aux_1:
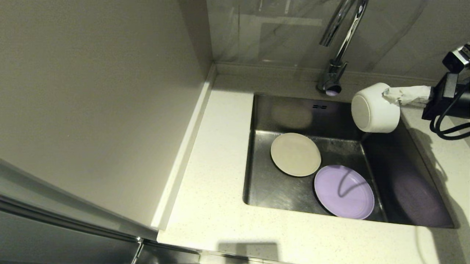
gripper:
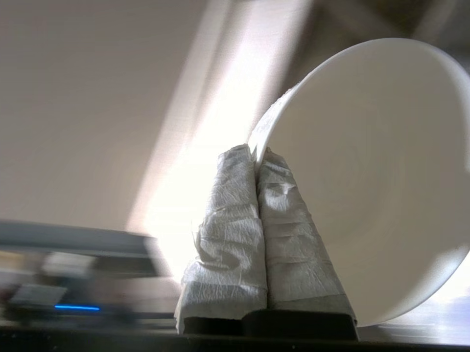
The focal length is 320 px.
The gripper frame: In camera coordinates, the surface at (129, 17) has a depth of 51 cm.
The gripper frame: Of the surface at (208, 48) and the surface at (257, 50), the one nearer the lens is the surface at (257, 50).
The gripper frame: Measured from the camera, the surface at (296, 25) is 41 cm away.
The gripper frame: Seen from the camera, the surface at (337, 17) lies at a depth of 42 cm.
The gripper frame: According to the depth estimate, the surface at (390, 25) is 43 cm from the camera.
